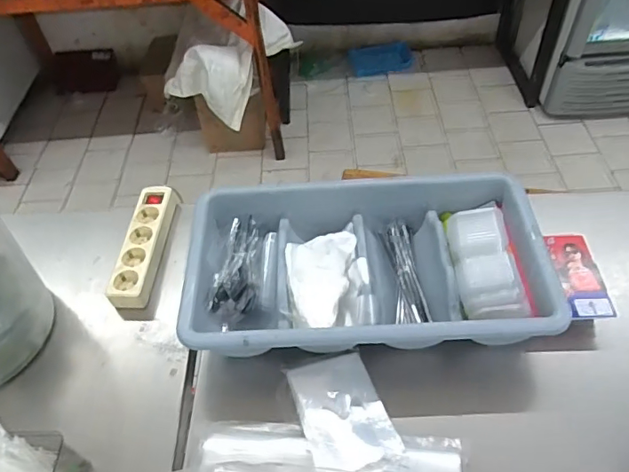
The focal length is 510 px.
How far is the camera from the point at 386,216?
845 millimetres

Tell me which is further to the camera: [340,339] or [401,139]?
[401,139]

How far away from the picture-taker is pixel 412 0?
2672 millimetres

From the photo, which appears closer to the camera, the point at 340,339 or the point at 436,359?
the point at 340,339

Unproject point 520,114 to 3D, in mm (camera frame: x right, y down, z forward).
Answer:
(968, -575, 2405)

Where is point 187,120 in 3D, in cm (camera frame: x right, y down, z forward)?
(-58.8, -53.9, 237.6)

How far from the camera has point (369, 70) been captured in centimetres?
265.2

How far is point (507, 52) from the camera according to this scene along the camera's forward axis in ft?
8.69

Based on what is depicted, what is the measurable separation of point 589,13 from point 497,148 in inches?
24.34

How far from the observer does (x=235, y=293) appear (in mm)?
748

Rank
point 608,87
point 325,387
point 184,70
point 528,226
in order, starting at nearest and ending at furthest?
point 325,387
point 528,226
point 184,70
point 608,87

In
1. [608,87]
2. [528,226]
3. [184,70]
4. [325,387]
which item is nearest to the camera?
[325,387]

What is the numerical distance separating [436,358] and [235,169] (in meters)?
1.61

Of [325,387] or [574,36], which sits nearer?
[325,387]

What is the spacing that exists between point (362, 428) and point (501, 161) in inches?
73.92

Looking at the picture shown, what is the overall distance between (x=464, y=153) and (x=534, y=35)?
30.40 inches

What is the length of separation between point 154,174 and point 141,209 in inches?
56.36

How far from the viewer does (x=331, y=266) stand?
77.3 centimetres

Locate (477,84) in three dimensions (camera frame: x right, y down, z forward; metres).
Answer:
(0.819, -0.761, 2.570)

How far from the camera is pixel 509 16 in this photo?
258.4cm

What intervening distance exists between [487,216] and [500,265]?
0.09m

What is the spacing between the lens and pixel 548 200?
3.001 feet

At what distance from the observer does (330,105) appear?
2487 millimetres
